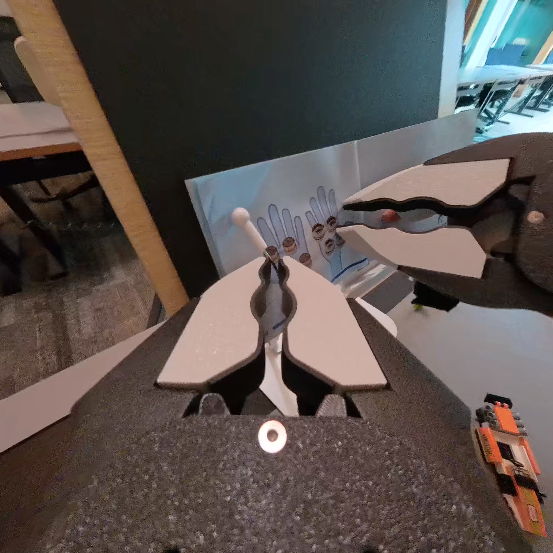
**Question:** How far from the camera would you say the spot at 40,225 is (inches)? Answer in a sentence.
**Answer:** The spot at 40,225 appears at a camera distance of 51.7 in.

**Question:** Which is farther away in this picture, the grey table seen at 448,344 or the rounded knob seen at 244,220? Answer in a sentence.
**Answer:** In terms of distance to the camera, between the grey table seen at 448,344 and the rounded knob seen at 244,220 the larger belongs to the grey table.

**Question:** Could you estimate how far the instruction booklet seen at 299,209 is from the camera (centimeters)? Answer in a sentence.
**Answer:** The estimated depth of the instruction booklet seen at 299,209 from the camera is 15.6 cm.

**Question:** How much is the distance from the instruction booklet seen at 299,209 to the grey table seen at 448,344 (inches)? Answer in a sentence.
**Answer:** In the real scene, the instruction booklet seen at 299,209 and the grey table seen at 448,344 are separated by 14.0 in, point to point.

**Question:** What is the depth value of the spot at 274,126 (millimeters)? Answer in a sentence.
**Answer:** The spot at 274,126 sits 134 mm from the camera.

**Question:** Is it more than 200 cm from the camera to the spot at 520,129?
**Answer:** yes

